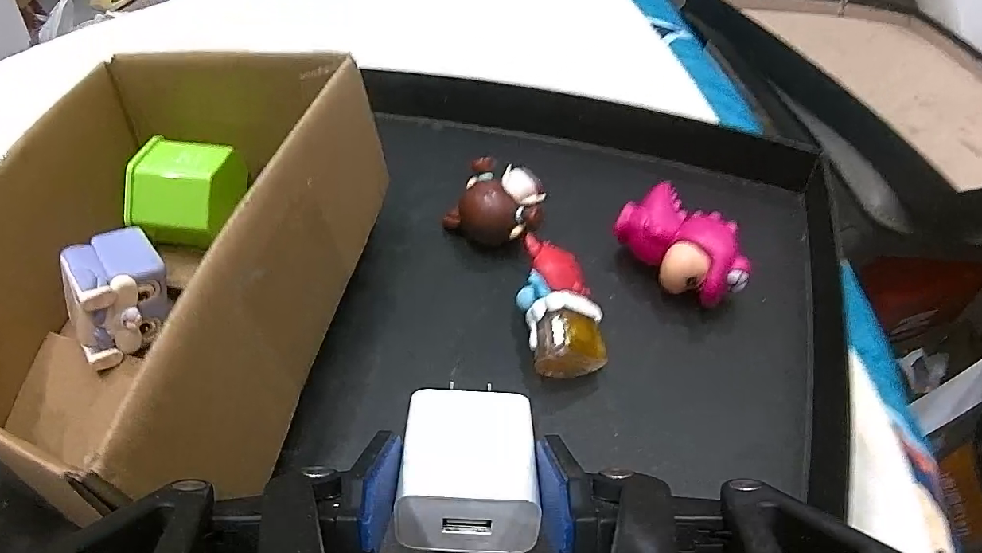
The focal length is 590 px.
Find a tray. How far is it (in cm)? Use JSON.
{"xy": [698, 401], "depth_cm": 24.1}
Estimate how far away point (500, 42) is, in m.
0.43
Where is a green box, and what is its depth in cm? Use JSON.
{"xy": [185, 188], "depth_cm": 26.1}
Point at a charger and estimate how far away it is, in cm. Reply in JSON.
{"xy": [468, 465], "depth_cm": 12.3}
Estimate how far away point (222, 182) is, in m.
0.27
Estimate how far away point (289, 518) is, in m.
0.08
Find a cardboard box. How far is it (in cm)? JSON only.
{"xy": [207, 404], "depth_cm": 16.3}
